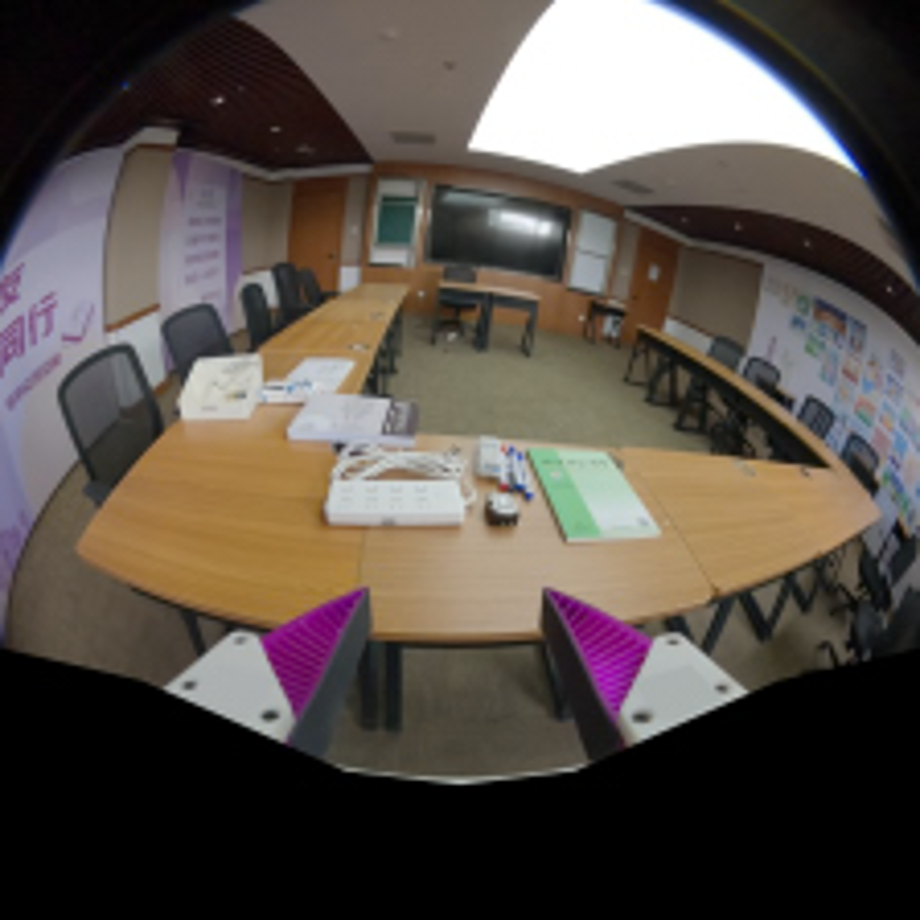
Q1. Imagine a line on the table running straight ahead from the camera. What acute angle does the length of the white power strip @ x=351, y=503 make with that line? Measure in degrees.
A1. ~77 degrees

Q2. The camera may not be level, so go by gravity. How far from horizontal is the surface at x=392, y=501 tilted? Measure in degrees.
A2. ~1 degree

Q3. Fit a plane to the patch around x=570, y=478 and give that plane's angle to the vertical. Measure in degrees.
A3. ~89 degrees

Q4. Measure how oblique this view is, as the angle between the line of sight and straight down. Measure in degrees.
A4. ~57 degrees

